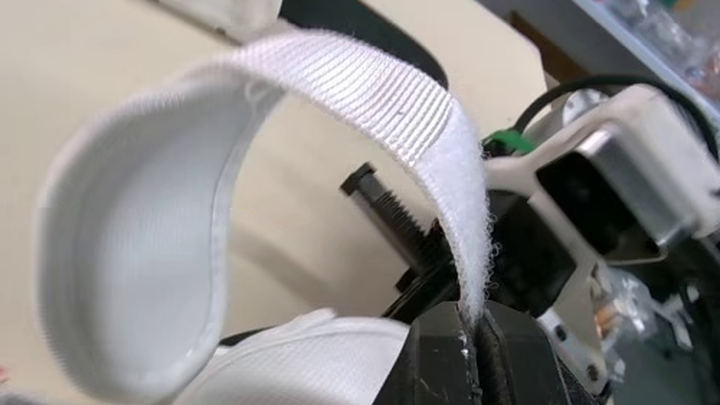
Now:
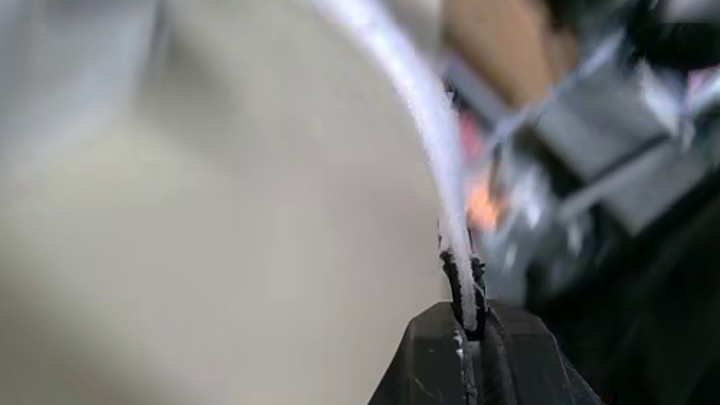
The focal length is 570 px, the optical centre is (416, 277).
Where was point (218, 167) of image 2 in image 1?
out of view
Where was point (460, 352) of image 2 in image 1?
on the gripper
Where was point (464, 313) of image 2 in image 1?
on the gripper
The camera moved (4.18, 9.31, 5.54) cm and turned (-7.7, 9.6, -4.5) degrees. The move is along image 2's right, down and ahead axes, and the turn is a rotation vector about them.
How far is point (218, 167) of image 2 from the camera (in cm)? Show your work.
In image 1: out of view, so can't triangulate
Depth by eye: about 16.8 cm
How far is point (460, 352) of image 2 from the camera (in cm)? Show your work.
In image 1: it moves with the camera, so can't triangulate
Depth by eye: about 7.5 cm
